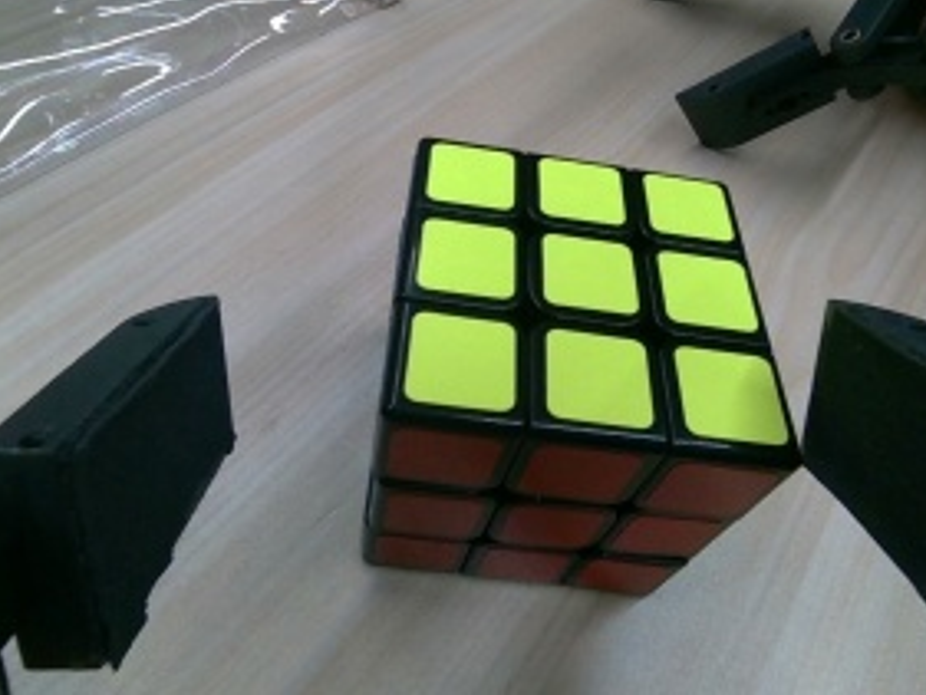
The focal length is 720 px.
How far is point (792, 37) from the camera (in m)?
0.205
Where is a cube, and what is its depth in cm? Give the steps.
Location: (571, 377)
Edge pixels: (389, 349), (781, 398)
Apparent span = √((781 − 389)² + (398 − 349)²) = 395 px
Physical span ≈ 5.0 cm
Distance from the camera = focal length × physical span ÷ apparent span = 720 × 5.0 ÷ 395 = 9.1 cm
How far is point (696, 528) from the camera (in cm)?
9.9
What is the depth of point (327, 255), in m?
0.180
